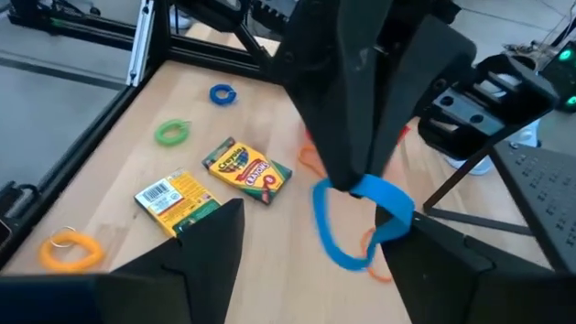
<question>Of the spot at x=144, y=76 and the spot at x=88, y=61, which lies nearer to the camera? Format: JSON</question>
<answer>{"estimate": "spot at x=144, y=76"}</answer>
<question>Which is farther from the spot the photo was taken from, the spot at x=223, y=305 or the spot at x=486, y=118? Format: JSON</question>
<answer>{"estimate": "spot at x=486, y=118"}</answer>
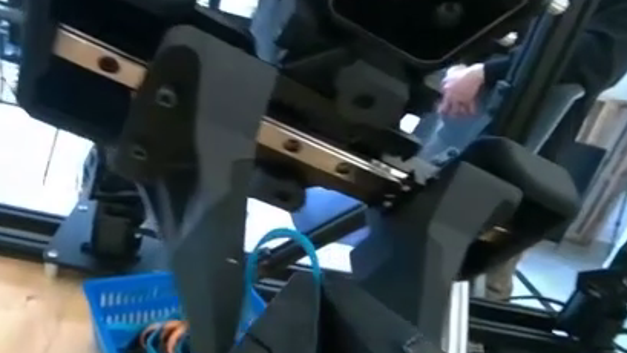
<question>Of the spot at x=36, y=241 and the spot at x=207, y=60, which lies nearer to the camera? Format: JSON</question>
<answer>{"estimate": "spot at x=207, y=60"}</answer>
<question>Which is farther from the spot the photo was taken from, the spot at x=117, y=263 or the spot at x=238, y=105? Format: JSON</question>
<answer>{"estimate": "spot at x=117, y=263"}</answer>
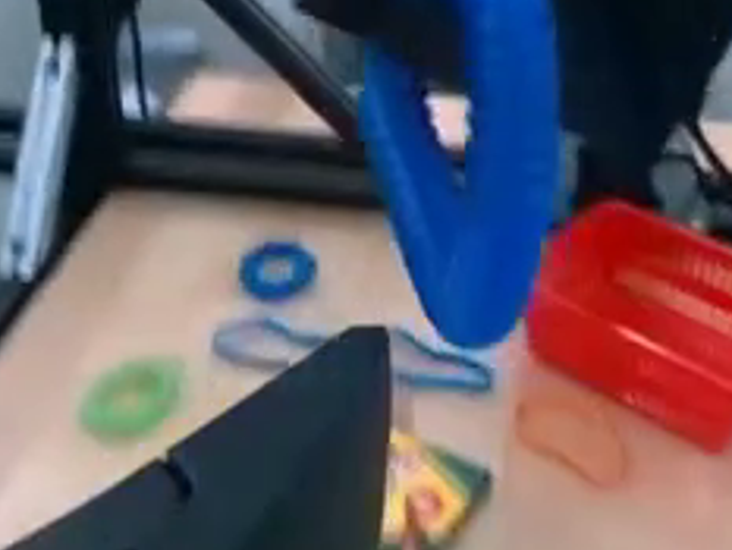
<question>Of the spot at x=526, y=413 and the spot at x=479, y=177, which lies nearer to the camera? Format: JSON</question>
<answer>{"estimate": "spot at x=479, y=177"}</answer>
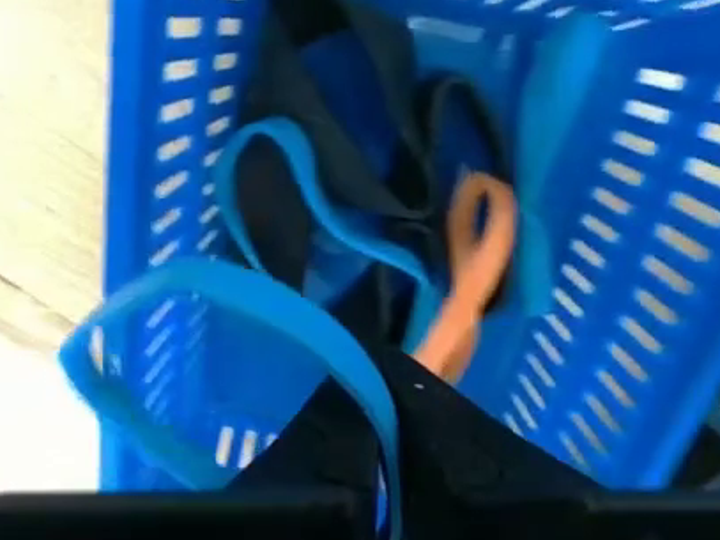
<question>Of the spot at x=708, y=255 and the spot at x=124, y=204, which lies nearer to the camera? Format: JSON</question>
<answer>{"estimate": "spot at x=124, y=204"}</answer>
